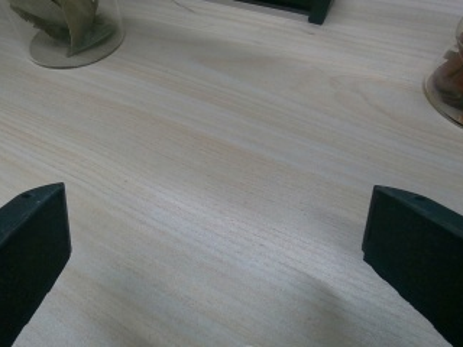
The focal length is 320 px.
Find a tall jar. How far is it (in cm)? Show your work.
Location: (70, 31)
Endpoints: (19, 33), (123, 33)
Apparent span = 123 - 19 = 104 px
Actual span ≈ 6.2 cm
Depth = focal length × actual span / apparent span = 320 × 6.2 / 104 = 19.1 cm
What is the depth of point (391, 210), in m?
0.077
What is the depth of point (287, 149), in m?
0.145
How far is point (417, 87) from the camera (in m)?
0.167
